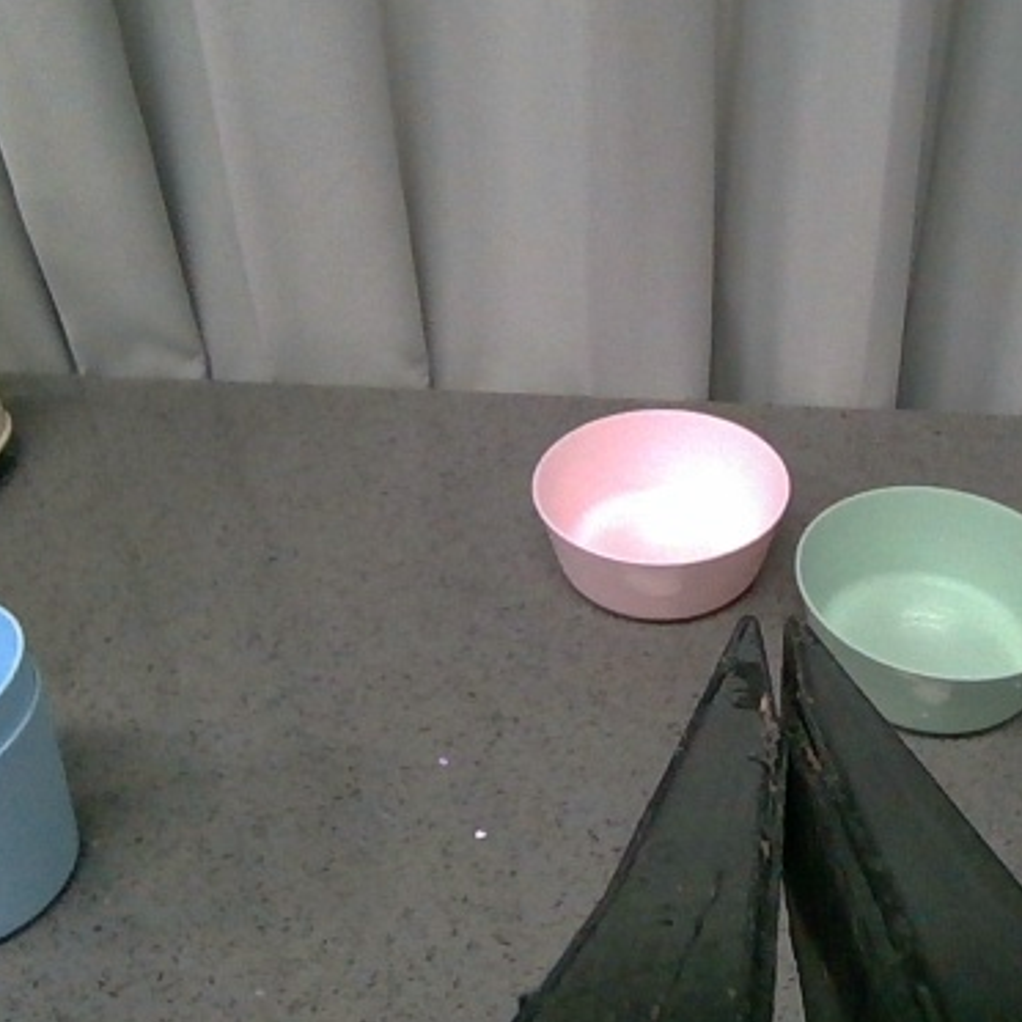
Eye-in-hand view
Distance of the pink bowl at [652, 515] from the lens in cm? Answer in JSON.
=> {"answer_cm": 55.9}
